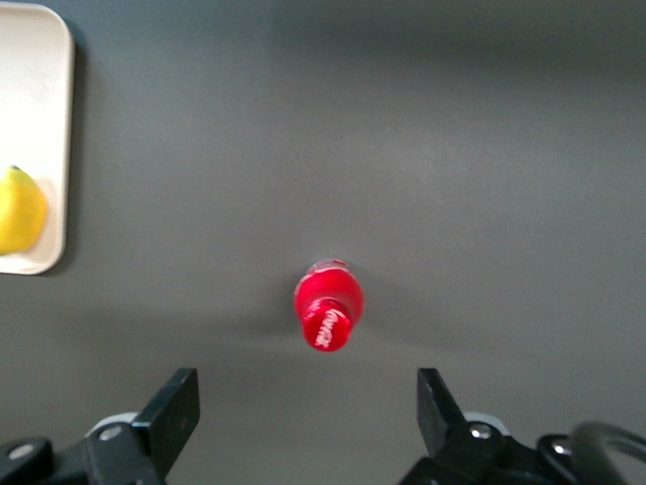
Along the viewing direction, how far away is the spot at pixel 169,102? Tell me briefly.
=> Depth: 39.0 cm.
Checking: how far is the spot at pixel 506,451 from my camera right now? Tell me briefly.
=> It's about 9.0 cm away.
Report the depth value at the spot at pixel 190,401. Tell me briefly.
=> Estimated at 13.7 cm.
